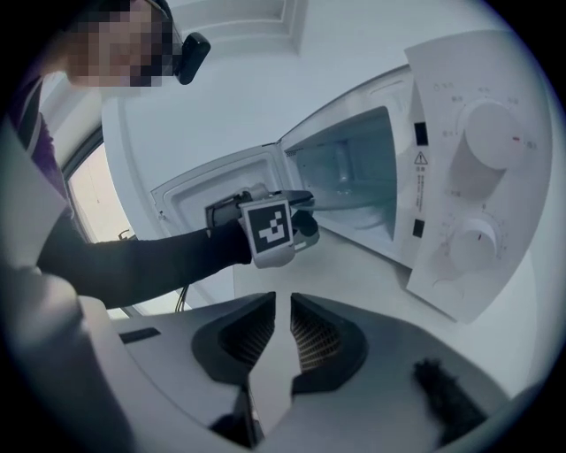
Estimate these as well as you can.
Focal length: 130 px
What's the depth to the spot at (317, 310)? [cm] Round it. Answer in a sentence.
The spot at (317, 310) sits 8 centimeters from the camera.
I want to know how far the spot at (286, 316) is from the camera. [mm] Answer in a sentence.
In camera coordinates, the spot at (286, 316) has a depth of 174 millimeters.
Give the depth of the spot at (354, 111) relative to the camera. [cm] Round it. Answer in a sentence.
In this image, the depth of the spot at (354, 111) is roughly 12 centimeters.
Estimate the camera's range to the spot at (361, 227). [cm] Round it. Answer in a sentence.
Relative to the camera, the spot at (361, 227) sits at a depth of 23 centimeters.
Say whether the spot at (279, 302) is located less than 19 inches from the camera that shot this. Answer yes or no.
Yes
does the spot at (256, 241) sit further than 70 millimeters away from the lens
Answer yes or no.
Yes
